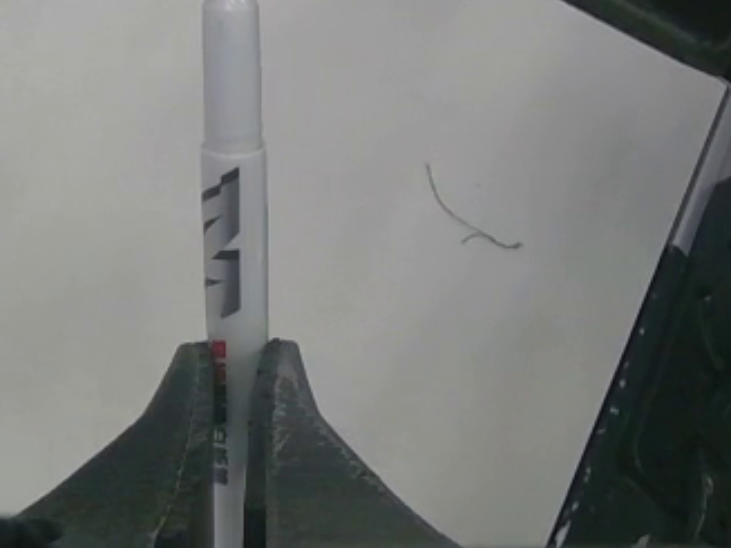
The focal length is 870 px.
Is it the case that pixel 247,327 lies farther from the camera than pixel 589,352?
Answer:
no
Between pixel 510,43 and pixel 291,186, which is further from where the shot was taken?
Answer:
pixel 510,43
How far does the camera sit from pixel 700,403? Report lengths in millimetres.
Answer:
417 millimeters
